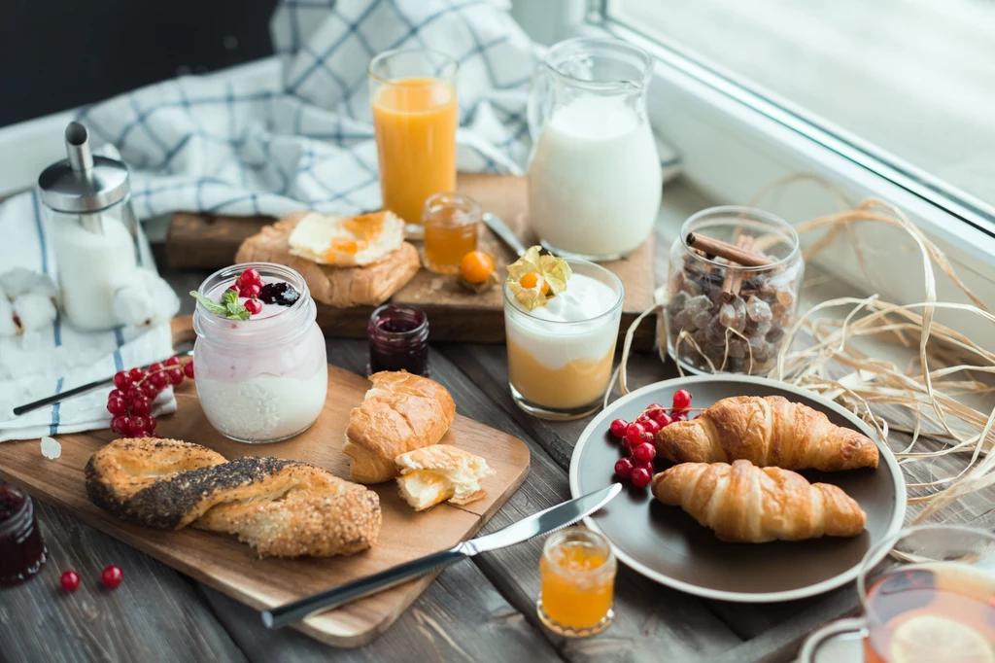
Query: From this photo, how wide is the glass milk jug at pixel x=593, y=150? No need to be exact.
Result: The glass milk jug at pixel x=593, y=150: about 93 millimeters.
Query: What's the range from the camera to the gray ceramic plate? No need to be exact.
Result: Somewhere near 862 millimeters.
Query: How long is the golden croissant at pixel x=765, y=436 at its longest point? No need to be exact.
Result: 136 millimeters end to end.
